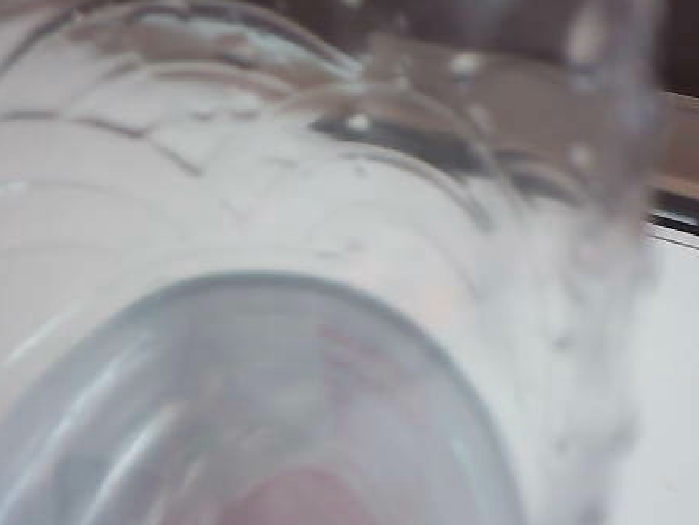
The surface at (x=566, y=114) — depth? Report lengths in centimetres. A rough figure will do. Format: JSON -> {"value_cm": 54}
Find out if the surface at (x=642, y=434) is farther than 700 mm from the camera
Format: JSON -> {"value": false}
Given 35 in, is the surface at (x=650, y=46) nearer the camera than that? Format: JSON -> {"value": true}
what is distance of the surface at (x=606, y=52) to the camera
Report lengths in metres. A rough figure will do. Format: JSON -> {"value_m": 0.53}
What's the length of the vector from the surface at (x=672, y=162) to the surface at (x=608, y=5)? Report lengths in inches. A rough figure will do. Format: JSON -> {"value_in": 5}
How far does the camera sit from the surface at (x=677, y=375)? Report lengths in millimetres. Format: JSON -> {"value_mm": 334}
